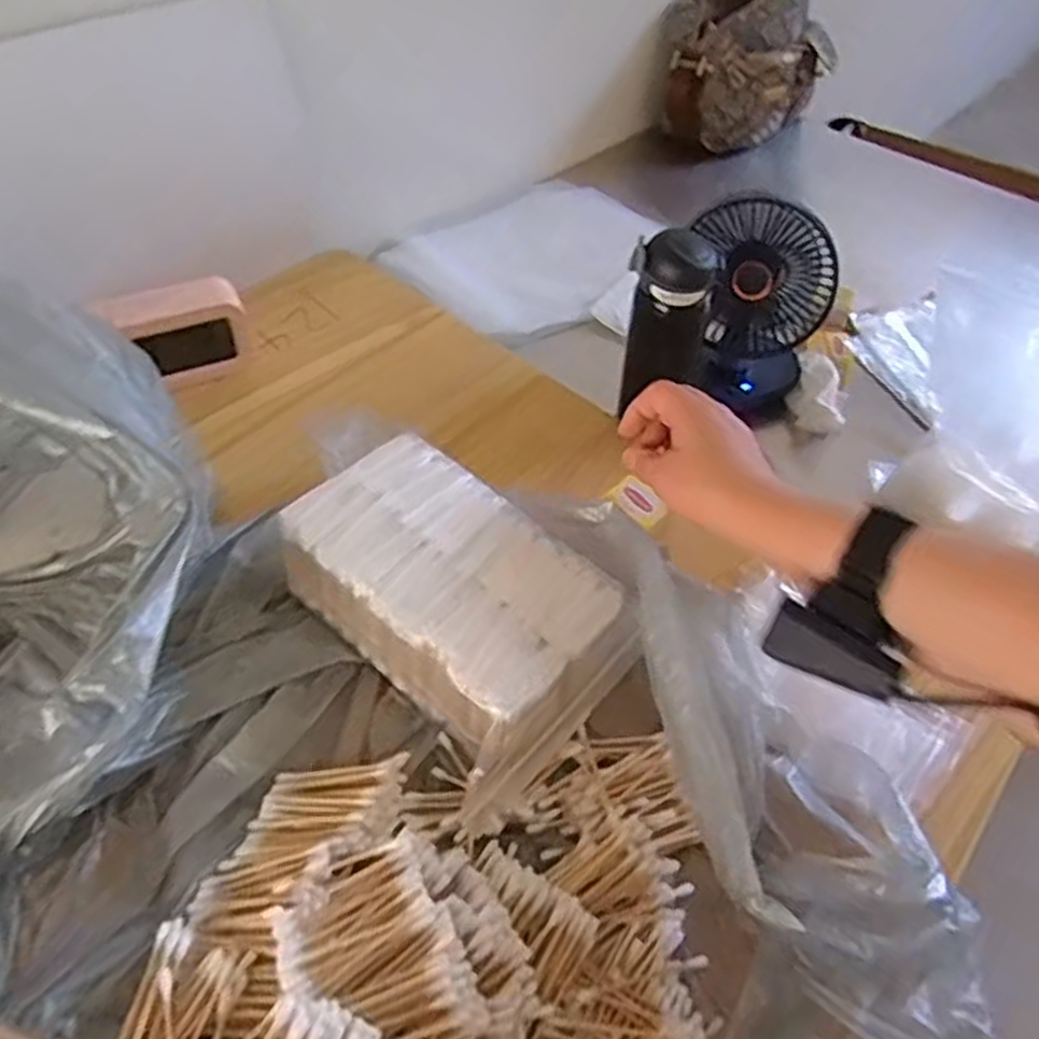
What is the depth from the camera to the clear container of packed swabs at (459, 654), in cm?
54.6
